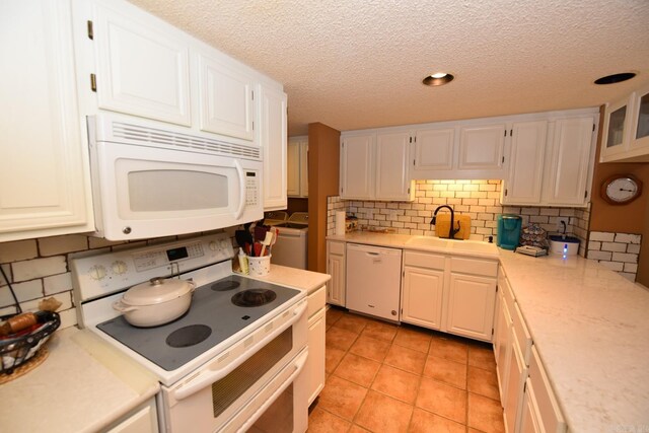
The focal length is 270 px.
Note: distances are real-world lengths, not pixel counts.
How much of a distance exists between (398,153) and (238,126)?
194 centimetres

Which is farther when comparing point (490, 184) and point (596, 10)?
point (490, 184)

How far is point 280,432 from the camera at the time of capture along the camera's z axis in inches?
54.7

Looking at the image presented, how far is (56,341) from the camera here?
3.42 ft

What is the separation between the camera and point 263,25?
1.15 m

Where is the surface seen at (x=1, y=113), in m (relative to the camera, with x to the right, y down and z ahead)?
(-0.93, -0.30, 0.77)

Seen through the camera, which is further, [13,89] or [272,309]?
[272,309]

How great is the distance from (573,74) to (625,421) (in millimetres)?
1739

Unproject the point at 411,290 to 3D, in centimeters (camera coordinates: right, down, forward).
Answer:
(88, 75, 271)

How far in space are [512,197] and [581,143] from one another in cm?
64

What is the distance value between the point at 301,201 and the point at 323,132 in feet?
3.93

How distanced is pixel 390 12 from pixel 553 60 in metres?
1.00

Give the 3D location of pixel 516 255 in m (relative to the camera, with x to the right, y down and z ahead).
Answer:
(1.68, 0.34, 2.34)

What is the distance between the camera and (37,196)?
849 mm

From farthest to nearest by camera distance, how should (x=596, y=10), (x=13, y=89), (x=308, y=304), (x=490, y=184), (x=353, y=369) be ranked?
1. (x=490, y=184)
2. (x=353, y=369)
3. (x=308, y=304)
4. (x=596, y=10)
5. (x=13, y=89)

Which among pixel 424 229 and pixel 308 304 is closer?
pixel 308 304

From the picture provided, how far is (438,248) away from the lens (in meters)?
2.56

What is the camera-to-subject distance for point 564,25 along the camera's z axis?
3.64 ft

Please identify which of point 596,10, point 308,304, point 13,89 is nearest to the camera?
point 13,89

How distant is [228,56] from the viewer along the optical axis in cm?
142

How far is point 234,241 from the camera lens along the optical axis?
2.01m

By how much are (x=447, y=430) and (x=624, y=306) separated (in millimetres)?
1197

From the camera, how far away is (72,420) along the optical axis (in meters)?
0.70
